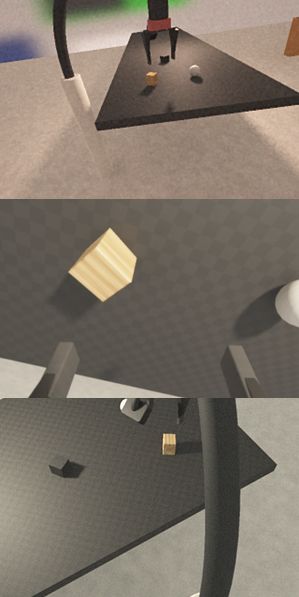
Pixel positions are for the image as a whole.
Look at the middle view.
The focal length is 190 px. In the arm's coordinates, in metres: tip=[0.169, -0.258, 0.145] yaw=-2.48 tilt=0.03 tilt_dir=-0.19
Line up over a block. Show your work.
Block: pixel (105, 266)
Where the gripper would land: (152, 278)
Offset right in the picture ~ -0.030 m
Offset up in the picture ~ 0.031 m
Picture right, in the arm's axes = (cos(yaw), sin(yaw)) = (cos(-2.48), sin(-2.48)) = (-0.789, -0.614)
Picture up, in the arm's axes = (-sin(yaw), cos(yaw)) = (0.614, -0.789)
Move = offset right * picture right + offset up * picture up = -0.030 * (-0.789, -0.614) + 0.031 * (0.614, -0.789) = (0.043, -0.006) m
Goal = tip + move = (0.169, -0.258) + (0.043, -0.006) = (0.212, -0.264) m
Length of the move = sqrt(0.043**2 + (-0.006)**2) = 0.043 m
Lined up to begin with (within 0.02 m)? 0.043 >= 0.02, so no
